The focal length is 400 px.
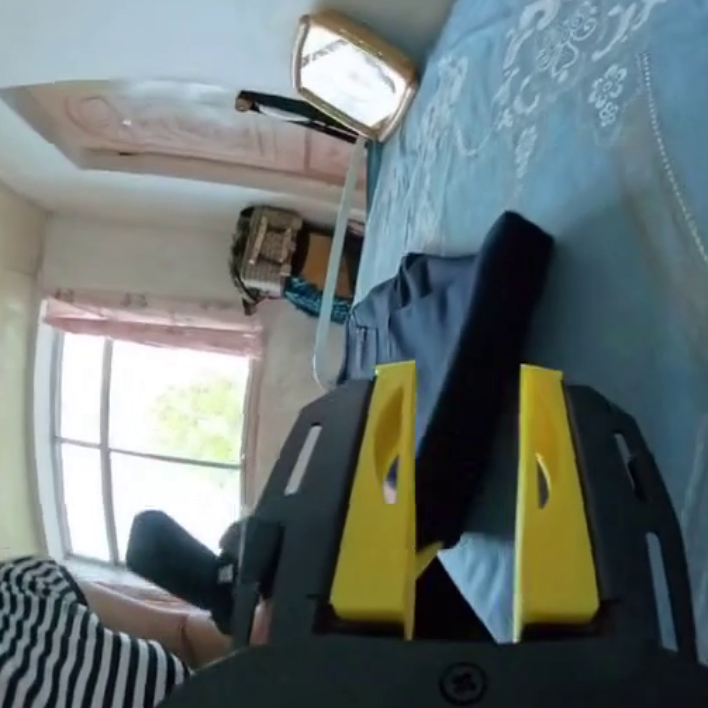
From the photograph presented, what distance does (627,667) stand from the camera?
35 millimetres

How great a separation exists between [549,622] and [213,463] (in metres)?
3.894

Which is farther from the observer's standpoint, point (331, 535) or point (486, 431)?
point (486, 431)

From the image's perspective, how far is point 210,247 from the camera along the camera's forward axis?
3.137 meters

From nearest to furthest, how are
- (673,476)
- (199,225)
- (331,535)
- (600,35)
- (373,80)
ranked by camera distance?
1. (331,535)
2. (673,476)
3. (600,35)
4. (373,80)
5. (199,225)

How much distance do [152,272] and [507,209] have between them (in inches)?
133.21

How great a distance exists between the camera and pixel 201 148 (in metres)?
1.950

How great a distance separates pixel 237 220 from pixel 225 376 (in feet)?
4.320

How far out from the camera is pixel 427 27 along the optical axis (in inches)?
28.62

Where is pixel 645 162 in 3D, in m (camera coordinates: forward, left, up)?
(0.157, -0.145, 0.106)

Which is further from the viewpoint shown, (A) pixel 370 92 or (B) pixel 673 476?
(A) pixel 370 92

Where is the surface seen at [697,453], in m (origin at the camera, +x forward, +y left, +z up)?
(0.109, -0.128, -0.038)

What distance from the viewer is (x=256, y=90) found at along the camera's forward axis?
3.984ft

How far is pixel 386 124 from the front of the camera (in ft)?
3.422

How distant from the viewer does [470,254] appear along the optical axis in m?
0.383

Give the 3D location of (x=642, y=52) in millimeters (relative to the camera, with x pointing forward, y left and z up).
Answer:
(159, -157, 192)

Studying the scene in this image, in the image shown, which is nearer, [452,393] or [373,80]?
[452,393]

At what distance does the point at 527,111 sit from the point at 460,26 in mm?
447

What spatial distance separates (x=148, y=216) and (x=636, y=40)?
3.436 meters

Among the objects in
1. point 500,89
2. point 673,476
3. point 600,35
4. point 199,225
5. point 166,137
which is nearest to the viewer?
point 673,476

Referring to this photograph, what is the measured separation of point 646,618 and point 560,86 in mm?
352

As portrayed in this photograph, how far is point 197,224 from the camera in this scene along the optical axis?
3.030 m

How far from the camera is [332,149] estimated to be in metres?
1.750
